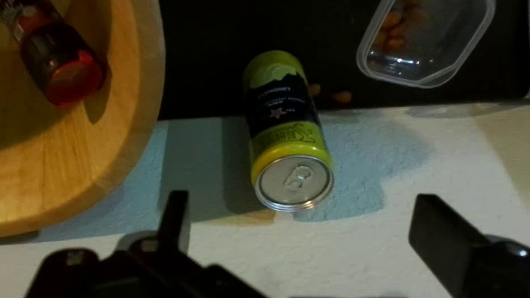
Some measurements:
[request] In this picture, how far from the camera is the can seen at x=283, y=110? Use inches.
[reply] 11.6 inches
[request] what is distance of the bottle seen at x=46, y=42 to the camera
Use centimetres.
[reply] 25.1 centimetres
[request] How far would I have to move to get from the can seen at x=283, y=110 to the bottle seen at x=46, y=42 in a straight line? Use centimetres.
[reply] 16.1 centimetres
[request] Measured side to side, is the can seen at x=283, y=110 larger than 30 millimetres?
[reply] Yes
